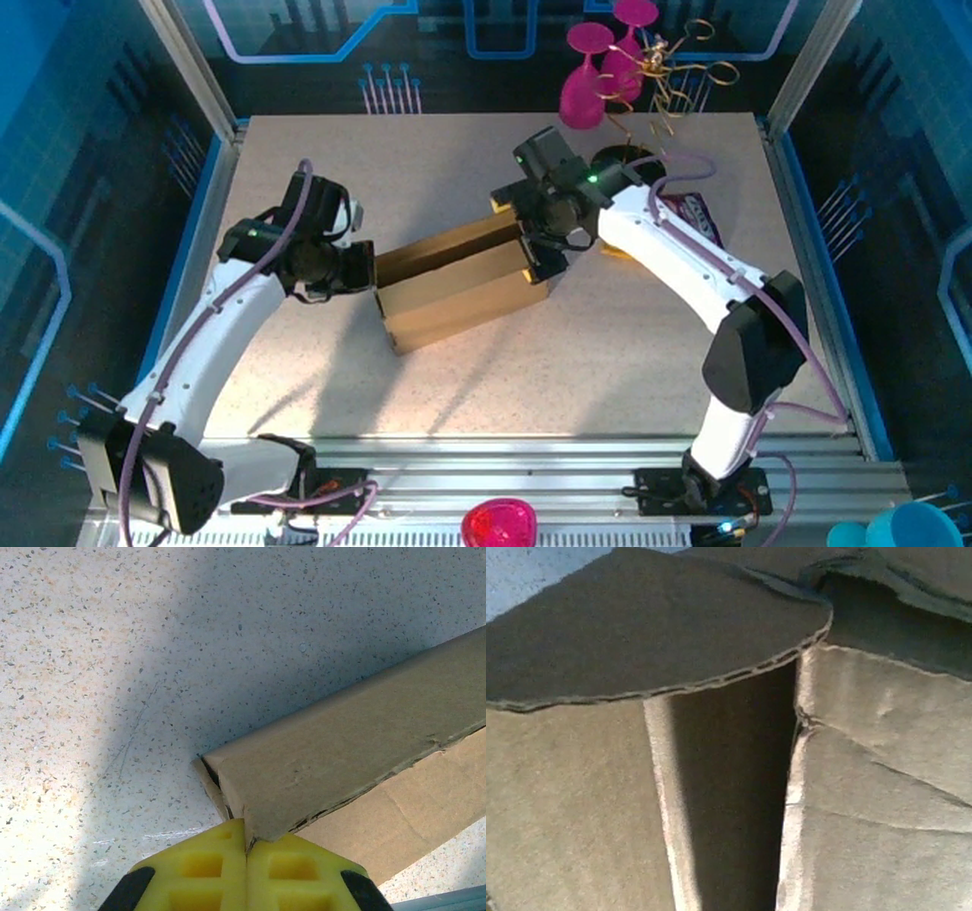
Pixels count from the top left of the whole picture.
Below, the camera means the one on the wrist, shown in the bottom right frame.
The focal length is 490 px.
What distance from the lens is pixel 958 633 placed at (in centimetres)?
7.1

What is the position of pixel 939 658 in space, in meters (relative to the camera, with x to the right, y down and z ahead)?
(0.030, -0.010, 0.066)

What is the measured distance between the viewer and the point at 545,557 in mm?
348

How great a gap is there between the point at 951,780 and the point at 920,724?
12 millimetres

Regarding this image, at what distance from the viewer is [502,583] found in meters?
0.392

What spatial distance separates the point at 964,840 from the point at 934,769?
1.8cm

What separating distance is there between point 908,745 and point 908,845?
2.4cm

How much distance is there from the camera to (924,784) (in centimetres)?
7.8

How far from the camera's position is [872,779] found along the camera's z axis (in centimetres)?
8.1

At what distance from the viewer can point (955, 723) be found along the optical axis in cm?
6.9

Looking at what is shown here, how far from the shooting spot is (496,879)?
70mm

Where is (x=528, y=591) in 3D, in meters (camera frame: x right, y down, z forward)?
(-0.149, -0.103, 0.380)

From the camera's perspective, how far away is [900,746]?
0.246 ft
